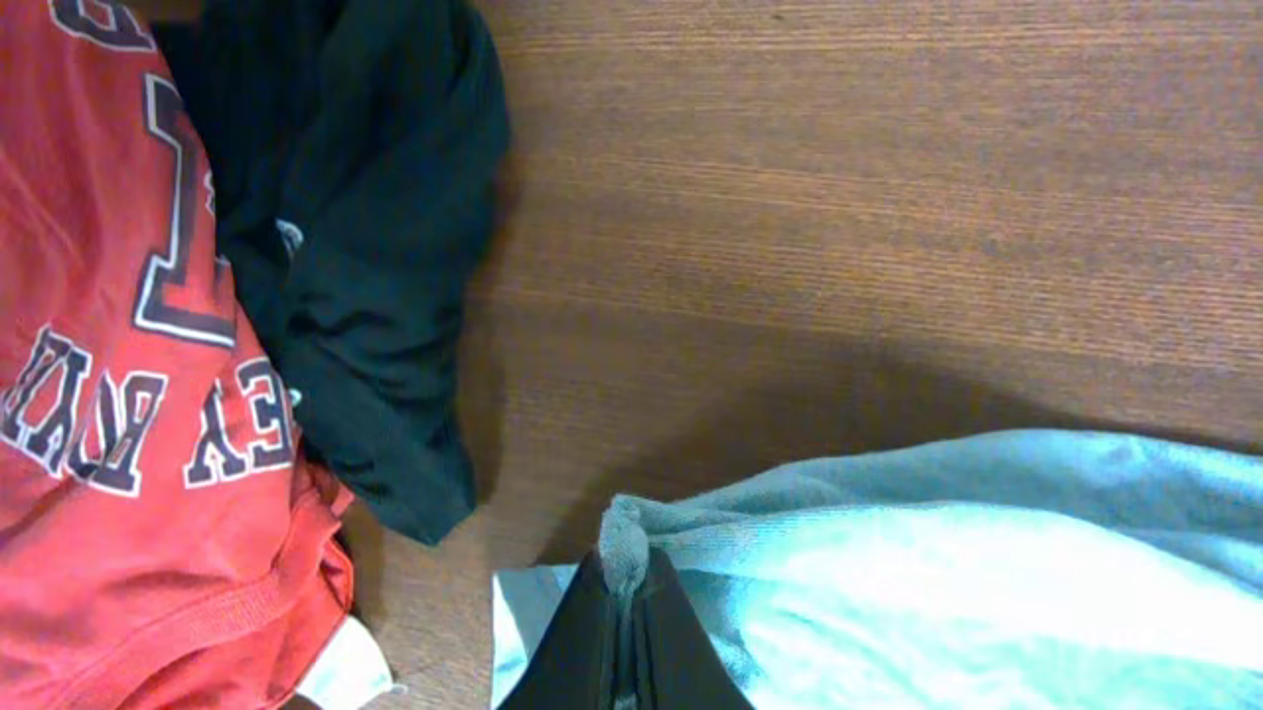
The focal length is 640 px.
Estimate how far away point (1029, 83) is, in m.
0.250
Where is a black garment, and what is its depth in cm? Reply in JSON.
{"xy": [344, 89], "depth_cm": 24.9}
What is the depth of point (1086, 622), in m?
0.211
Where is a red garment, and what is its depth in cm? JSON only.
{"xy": [178, 568], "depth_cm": 23.5}
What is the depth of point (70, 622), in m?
0.225
